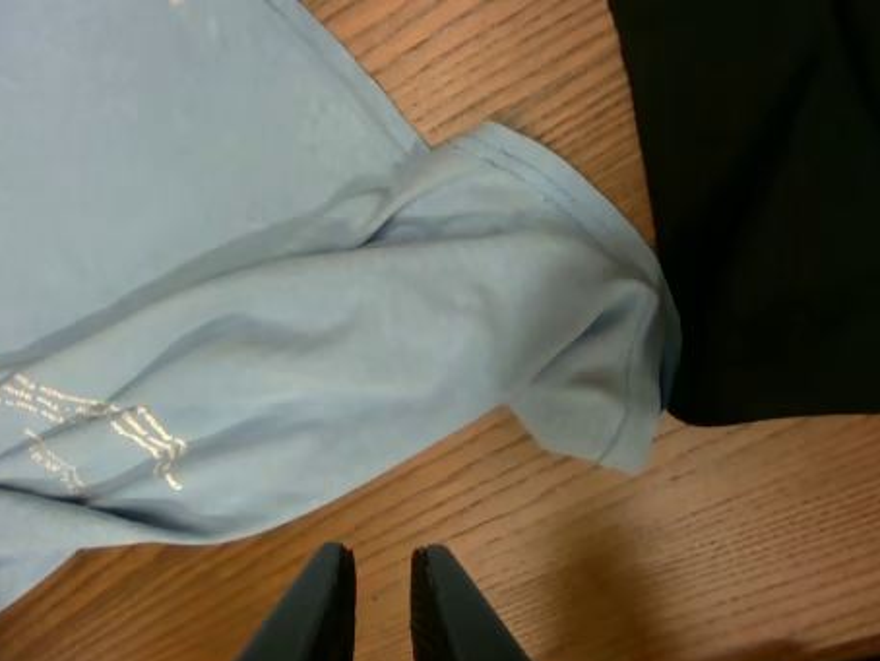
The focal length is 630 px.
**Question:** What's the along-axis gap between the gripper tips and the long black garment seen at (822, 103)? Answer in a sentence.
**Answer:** Ignoring sideways offset, the long black garment seen at (822, 103) is ahead of the fingertips along the gripper's axis by 16 centimetres.

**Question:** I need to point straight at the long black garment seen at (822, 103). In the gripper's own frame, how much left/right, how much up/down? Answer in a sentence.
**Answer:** To center the long black garment seen at (822, 103) on the tool axis, the gripper moves 15 centimetres to the right and 6 centimetres up.

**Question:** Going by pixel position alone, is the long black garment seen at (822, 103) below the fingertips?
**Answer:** No.

